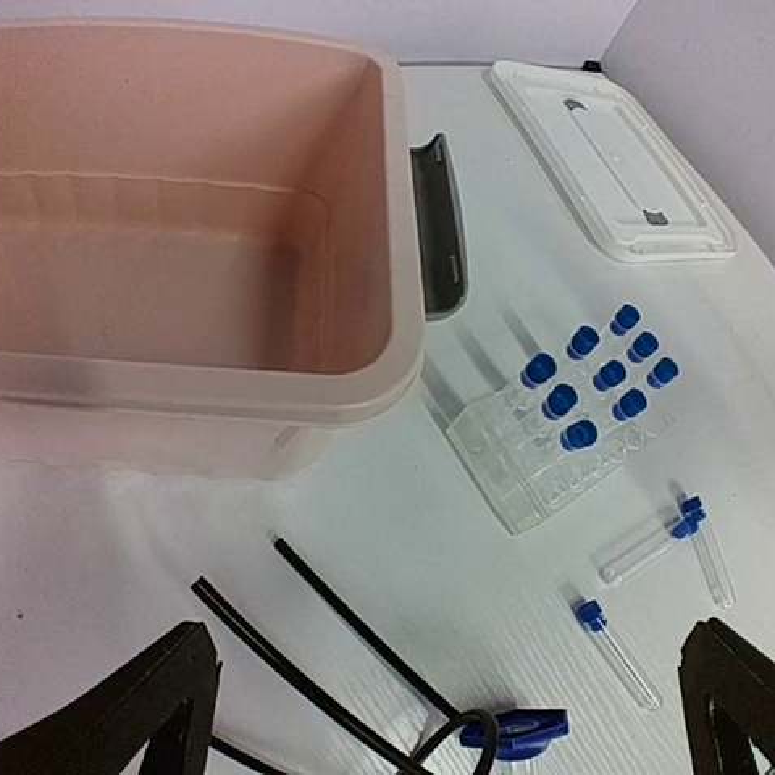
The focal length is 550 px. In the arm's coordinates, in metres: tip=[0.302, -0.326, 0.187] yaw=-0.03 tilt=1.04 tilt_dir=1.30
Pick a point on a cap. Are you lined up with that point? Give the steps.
Cap: at (583, 343)
Spot straight below the gripper: (314, 669)
Error right in the picture ≈ 0.109 m
Error up in the picture ≈ 0.159 m
Picture right, in the arm's axes = (cos(yaw), sin(yaw)) = (cos(-0.03), sin(-0.03)) = (1.000, -0.030)
Picture up, in the arm's axes = (-sin(yaw), cos(yaw)) = (0.030, 1.000)
Move = error right × picture right + error up × picture up = 0.109 × (1.000, -0.030) + 0.159 × (0.030, 1.000) = (0.114, 0.156) m
New position = tip + move = (0.302, -0.326) + (0.114, 0.156) = (0.416, -0.170) m
Length of the move = √(0.114² + 0.156²) = 0.193 m
Lined up (within 0.02 m)? 0.193 ≥ 0.02, so no
